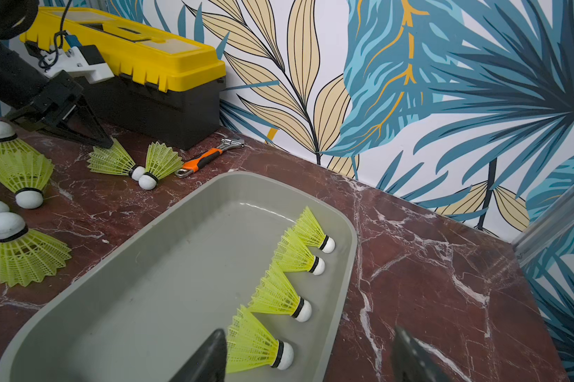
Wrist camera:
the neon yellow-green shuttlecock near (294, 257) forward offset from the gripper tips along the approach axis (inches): 8
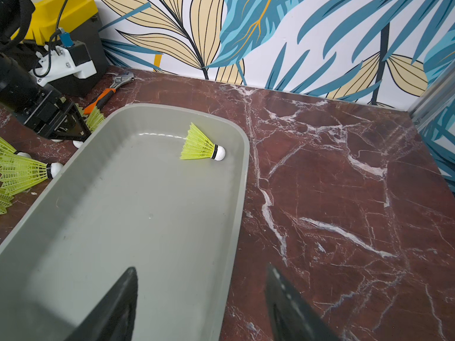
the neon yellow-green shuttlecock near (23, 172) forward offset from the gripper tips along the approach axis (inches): 8
